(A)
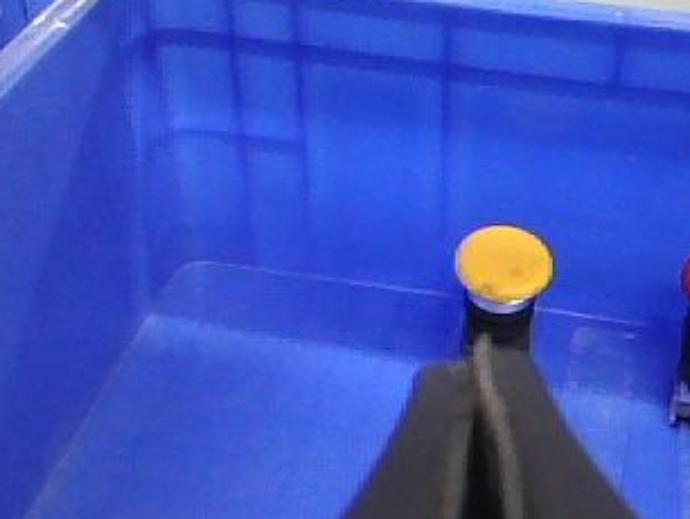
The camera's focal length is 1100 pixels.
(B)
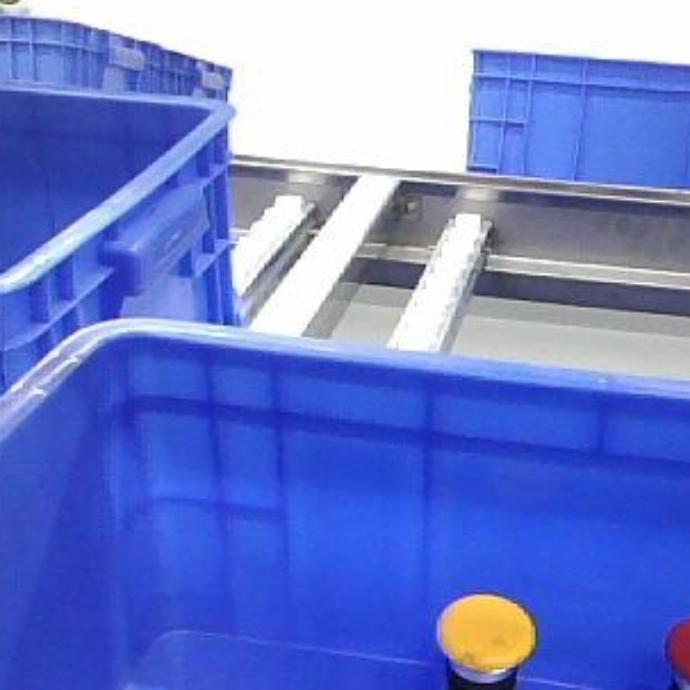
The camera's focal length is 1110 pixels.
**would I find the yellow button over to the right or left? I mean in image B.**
Right.

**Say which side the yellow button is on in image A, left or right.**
Right.

